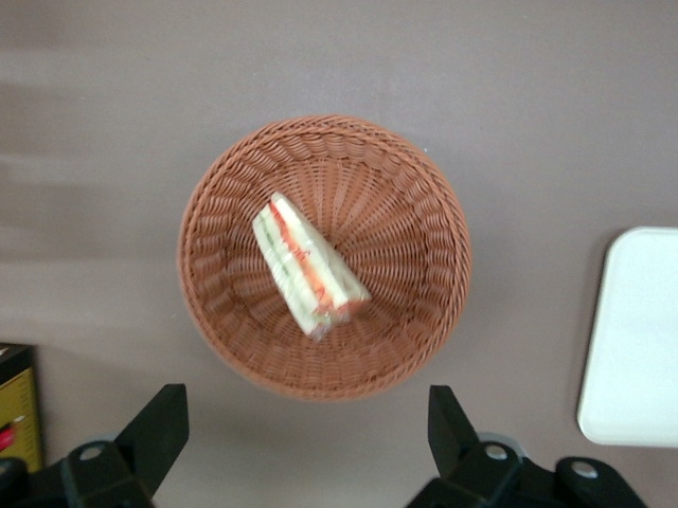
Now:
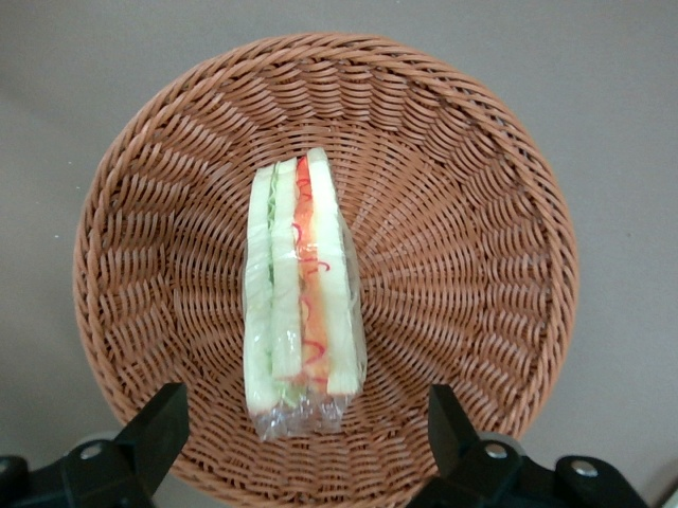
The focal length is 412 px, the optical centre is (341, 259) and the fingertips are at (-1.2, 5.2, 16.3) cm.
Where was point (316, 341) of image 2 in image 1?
[319, 288]
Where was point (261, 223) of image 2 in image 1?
[268, 249]
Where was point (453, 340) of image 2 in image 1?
[412, 276]
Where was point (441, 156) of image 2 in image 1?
[376, 166]
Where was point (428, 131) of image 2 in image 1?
[364, 155]
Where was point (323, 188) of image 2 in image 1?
[288, 214]
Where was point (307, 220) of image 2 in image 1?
[288, 235]
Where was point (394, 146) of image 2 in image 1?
[347, 165]
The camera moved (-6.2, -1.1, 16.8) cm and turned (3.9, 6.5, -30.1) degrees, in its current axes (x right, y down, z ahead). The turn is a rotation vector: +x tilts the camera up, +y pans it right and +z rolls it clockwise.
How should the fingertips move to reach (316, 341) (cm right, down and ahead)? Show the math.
Match in image 1: (319, 288)
Lens distortion: small
Corrected for the turn = (319, 288) rotated by (-3.9, -6.5, 30.1) degrees = (254, 288)
Disparity in x = 254 - 316 = -62 px
Pixels from centre = 254 - 341 = -87 px
Depth = (focal length · move right - pixels from centre · move ahead) / disparity = (412 · (-6.2) - (-87) · 16.8) / (-62) = (-2554.4 - (-1461.6)) / (-62) = -1092.8 / (-62) = 17.6 cm
Right of the camera = (x - centre x) · depth / focal length = (316 - 341) · 17.6 / 412 = -1.1 cm
Down from the camera = (y - centre y) · depth / focal length = (341 - 259) · 17.6 / 412 = 3.5 cm
Offset = (right, down, depth) - fingertips = (-1.1, 3.5, 17.6) - (-1.2, 5.2, 16.3) = (0.1, -1.7, 1.3) cm
If I closed now, would that point be between the fingertips? no
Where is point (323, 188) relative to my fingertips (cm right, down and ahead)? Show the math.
Match in image 1: (288, 214)
Lens distortion: small
Corrected for the turn = (288, 214) rotated by (-3.9, -6.5, 30.1) degrees = (265, 208)
Disparity in x = 265 - 323 = -58 px
Pixels from centre = 265 - 341 = -76 px
Depth = (focal length · move right - pixels from centre · move ahead) / disparity = (412 · (-6.2) - (-76) · 16.8) / (-58) = (-2554.4 - (-1276.8)) / (-58) = -1277.6 / (-58) = 22.0 cm
Right of the camera = (x - centre x) · depth / focal length = (323 - 341) · 22.0 / 412 = -1.0 cm
Down from the camera = (y - centre y) · depth / focal length = (188 - 259) · 22.0 / 412 = -3.8 cm
Offset = (right, down, depth) - fingertips = (-1.0, -3.8, 22.0) - (-1.2, 5.2, 16.3) = (0.2, -9.0, 5.7) cm
If I closed now, would that point be between the fingertips? no
